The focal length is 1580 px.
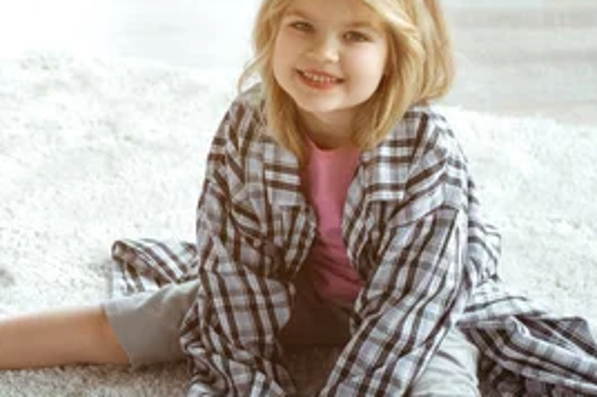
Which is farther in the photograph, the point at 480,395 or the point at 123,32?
the point at 123,32

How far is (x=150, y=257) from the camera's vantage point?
220 centimetres

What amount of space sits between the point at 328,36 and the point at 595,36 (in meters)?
1.39

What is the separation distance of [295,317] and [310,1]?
17.5 inches

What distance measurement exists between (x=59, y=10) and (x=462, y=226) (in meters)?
1.54

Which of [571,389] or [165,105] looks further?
[165,105]

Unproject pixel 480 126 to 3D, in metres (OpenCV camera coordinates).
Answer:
(0.30, -0.12, 2.67)

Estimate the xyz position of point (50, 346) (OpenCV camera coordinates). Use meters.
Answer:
(-0.32, 0.19, 2.01)

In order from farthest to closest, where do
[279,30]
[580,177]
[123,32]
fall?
[123,32] > [580,177] > [279,30]

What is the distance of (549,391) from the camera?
195 cm

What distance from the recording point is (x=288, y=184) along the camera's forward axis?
189cm

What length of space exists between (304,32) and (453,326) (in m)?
0.40

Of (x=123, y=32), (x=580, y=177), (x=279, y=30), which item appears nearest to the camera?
(x=279, y=30)

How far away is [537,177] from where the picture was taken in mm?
2512

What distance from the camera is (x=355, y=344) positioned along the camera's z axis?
6.08 ft

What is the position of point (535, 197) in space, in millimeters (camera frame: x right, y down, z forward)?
(360, -1, 2452)

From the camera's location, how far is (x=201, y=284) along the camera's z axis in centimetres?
195

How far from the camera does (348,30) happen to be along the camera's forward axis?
1.78 metres

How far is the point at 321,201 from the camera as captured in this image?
6.31ft

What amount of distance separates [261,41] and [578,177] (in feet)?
2.73

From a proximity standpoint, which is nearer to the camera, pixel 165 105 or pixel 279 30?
pixel 279 30

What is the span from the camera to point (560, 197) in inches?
96.6

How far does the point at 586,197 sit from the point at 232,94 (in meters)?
0.67
